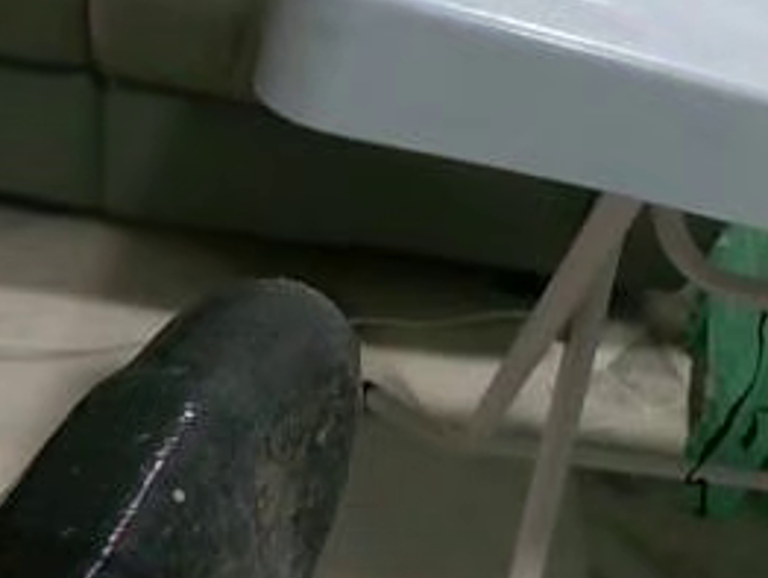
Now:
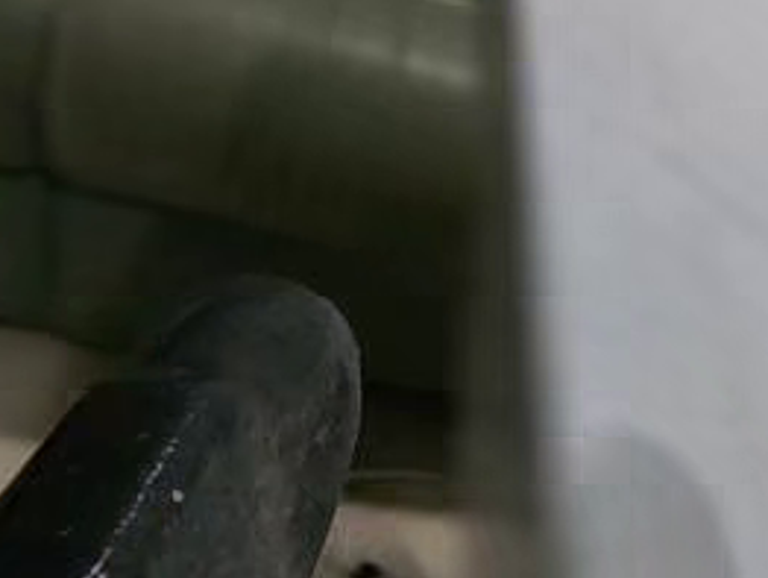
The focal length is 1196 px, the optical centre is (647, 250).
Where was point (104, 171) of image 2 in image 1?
[137, 62]
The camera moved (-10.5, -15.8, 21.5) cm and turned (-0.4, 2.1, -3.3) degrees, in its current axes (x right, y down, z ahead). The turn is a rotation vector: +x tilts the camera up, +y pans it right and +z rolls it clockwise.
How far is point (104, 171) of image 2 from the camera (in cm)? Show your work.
Same point in image 1: (137, 62)
Lens distortion: small
With the camera's turn undone = (137, 62) rotated by (0.4, -2.1, 3.3) degrees = (96, 19)
Disparity in y = 19 - 171 = -152 px
Pixels from centre = 19 - 250 = -231 px
Depth = (focal length * move down - pixels from centre * move ahead) / disparity = (1196 * (-15.8) - (-231) * 21.5) / (-152) = (-18896.8 - (-4966.5)) / (-152) = -13930.3 / (-152) = 91.6 cm
